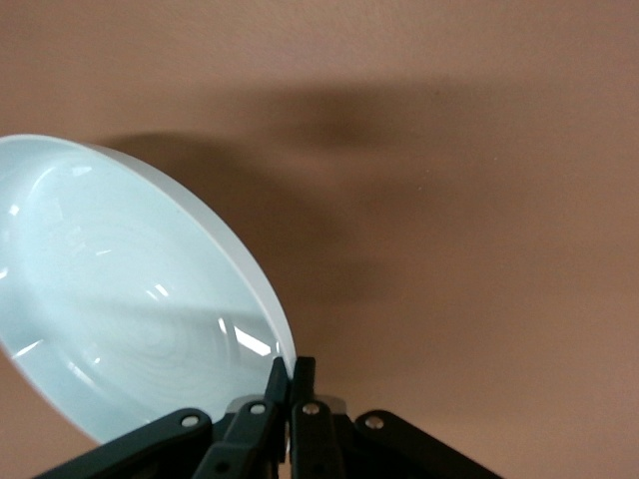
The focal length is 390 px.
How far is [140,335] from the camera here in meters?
0.177

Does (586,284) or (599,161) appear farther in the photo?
(586,284)

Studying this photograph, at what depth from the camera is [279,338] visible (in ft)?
0.453

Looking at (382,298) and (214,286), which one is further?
(382,298)

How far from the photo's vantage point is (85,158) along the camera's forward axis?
0.143m

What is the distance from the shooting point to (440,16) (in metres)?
0.186

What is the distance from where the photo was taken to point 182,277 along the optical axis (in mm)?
159

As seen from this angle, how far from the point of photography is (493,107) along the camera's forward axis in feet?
0.666

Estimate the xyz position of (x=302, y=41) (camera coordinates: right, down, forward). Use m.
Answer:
(-0.010, -0.099, 0.191)

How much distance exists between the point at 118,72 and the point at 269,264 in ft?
0.439

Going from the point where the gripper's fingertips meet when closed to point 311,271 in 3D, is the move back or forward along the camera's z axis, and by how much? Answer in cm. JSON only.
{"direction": "forward", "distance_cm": 8.3}

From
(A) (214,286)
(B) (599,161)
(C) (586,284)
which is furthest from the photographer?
(C) (586,284)

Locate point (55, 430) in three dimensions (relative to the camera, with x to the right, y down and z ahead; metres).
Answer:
(-0.219, 0.155, 0.314)

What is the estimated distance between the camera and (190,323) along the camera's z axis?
0.168 metres

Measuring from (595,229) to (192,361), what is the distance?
240mm

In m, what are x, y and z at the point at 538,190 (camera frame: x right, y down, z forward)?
(0.125, -0.030, 0.222)

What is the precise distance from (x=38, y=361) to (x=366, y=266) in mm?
181

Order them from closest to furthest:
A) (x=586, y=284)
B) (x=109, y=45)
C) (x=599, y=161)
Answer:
(x=109, y=45)
(x=599, y=161)
(x=586, y=284)

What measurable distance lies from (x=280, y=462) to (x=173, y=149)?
0.550 feet

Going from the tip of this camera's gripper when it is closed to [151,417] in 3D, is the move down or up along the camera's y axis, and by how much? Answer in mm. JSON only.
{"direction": "down", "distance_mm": 28}

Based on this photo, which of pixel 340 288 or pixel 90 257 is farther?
pixel 340 288

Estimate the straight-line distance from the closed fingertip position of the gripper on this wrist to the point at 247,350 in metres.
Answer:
0.025

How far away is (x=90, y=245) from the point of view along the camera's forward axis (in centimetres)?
16.3

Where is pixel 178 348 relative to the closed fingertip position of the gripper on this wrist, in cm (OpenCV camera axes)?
(-5.5, -1.1, 1.2)

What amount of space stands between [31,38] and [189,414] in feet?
0.665

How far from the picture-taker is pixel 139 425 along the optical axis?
189 mm
